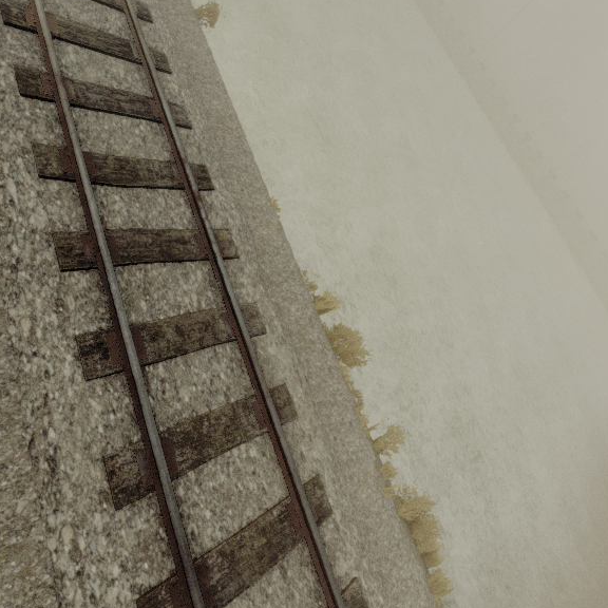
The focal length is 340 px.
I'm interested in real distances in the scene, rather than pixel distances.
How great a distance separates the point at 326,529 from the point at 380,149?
13.5 meters

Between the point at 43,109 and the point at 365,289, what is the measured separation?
293 inches

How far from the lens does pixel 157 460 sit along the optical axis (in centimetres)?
389

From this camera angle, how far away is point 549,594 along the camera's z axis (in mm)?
8139

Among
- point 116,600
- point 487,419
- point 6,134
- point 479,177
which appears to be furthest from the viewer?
point 479,177

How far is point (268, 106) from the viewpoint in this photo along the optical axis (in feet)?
34.5

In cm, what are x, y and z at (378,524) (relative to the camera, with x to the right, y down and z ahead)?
(122, 355, 557)

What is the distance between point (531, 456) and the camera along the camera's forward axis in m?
10.2

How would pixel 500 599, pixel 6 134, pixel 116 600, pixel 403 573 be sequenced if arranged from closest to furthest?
pixel 116 600
pixel 6 134
pixel 403 573
pixel 500 599

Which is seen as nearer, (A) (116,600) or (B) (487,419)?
(A) (116,600)

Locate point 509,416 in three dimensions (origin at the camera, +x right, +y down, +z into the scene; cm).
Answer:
(649, 352, 1054)

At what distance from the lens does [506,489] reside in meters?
8.94

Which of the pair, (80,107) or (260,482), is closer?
(260,482)

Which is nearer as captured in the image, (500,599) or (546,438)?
(500,599)

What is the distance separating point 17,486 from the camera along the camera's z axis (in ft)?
11.5

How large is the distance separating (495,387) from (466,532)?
15.8 feet

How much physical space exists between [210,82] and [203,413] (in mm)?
7186

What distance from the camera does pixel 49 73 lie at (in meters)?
5.16

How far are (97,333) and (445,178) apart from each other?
16954mm

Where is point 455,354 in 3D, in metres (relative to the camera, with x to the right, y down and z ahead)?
(4.74, 1.55, 10.41)

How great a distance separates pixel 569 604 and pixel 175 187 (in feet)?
42.9

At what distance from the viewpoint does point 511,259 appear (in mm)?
16857
